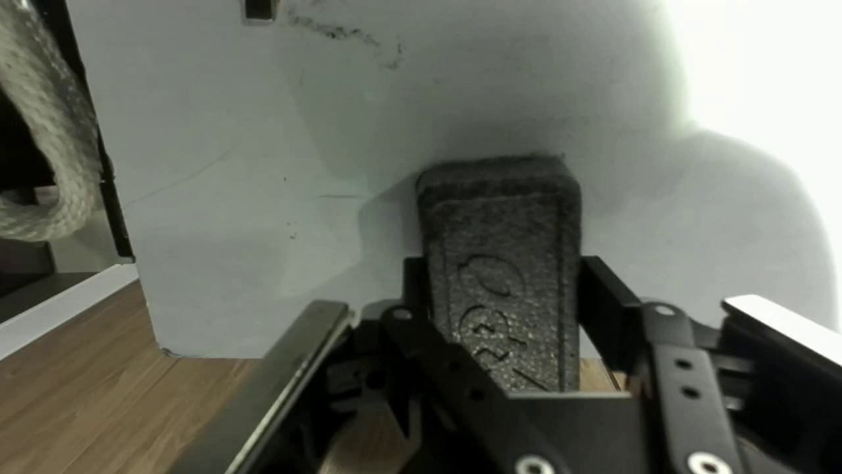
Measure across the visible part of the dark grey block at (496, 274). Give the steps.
Actual size ~ 4.8 cm
Endpoints: (427, 274), (577, 274)
Size in pixels = 577 - 427 = 150 px
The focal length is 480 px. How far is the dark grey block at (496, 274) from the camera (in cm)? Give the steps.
Depth = focal length * actual size / size in pixels = 480 * 4.8 / 150 = 15.4 cm
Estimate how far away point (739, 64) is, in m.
0.153
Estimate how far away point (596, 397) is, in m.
0.097
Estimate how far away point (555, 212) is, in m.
0.149
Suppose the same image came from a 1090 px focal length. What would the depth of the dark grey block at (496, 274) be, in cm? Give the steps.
Depth = focal length * actual size / size in pixels = 1090 * 4.8 / 150 = 34.9 cm
